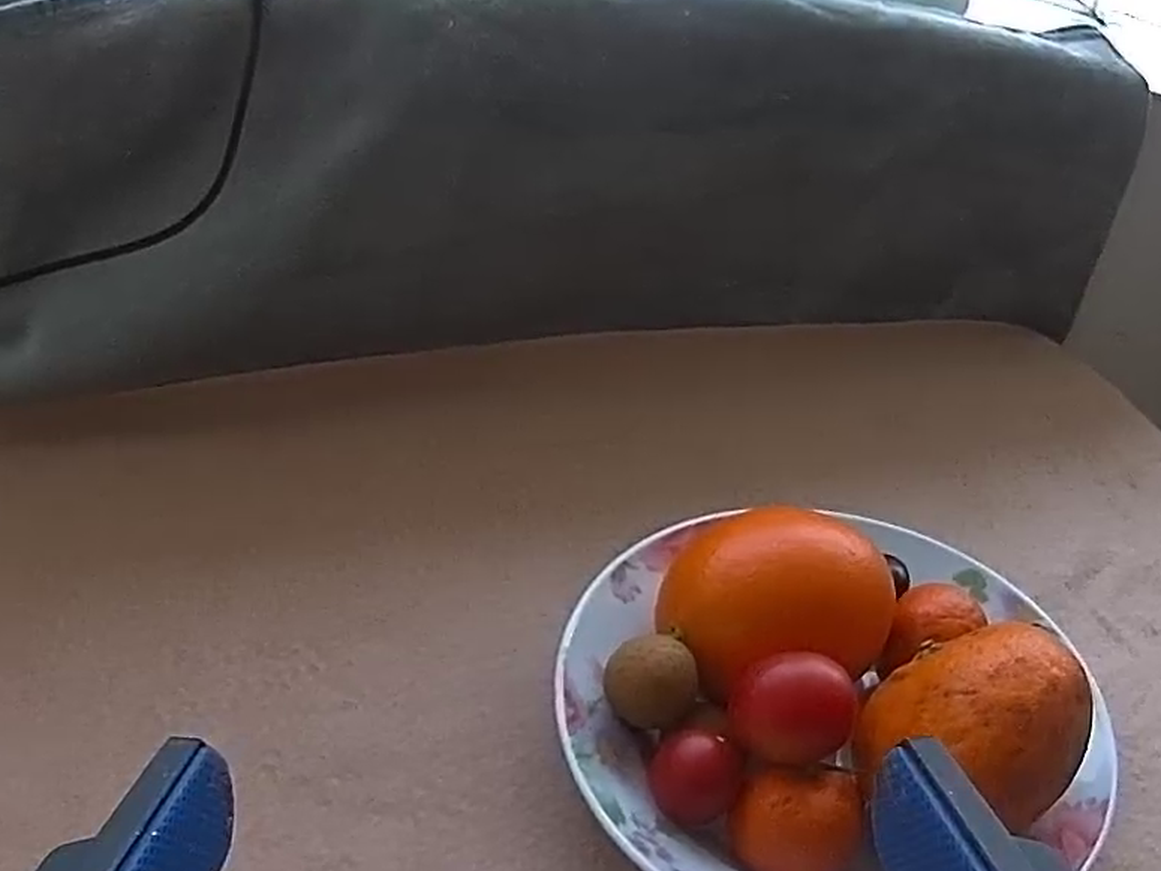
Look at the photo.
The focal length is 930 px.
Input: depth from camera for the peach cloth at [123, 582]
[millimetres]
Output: It's 316 mm away.
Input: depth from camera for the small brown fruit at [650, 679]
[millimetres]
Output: It's 249 mm away.
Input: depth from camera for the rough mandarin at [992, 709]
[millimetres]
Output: It's 207 mm away.
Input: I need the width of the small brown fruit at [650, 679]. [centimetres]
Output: 2.6 cm, roughly.
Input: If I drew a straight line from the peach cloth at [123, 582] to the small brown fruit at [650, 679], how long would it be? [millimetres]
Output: Looks like 199 mm.
